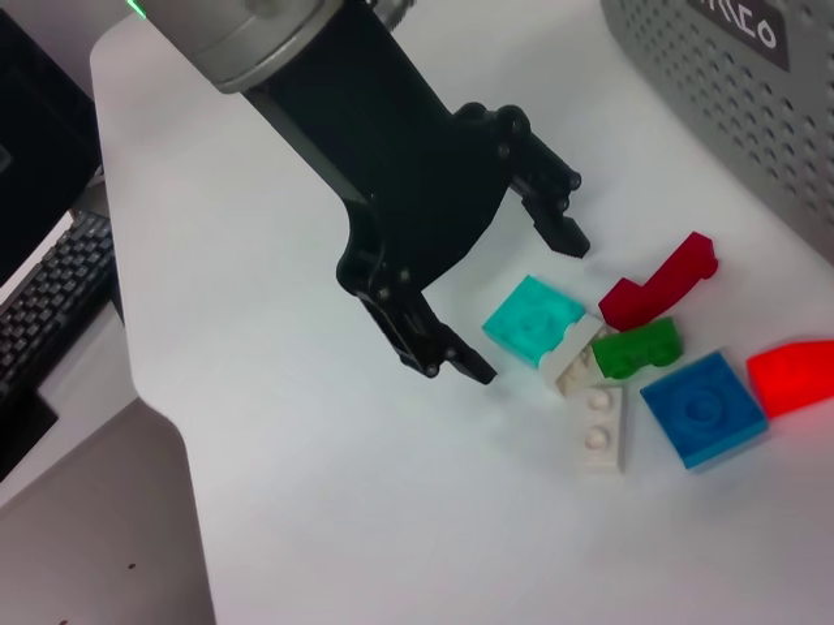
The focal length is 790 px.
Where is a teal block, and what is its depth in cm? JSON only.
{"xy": [533, 317], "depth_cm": 33.3}
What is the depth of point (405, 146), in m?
0.24
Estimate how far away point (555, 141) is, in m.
0.40
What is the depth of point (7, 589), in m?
0.81
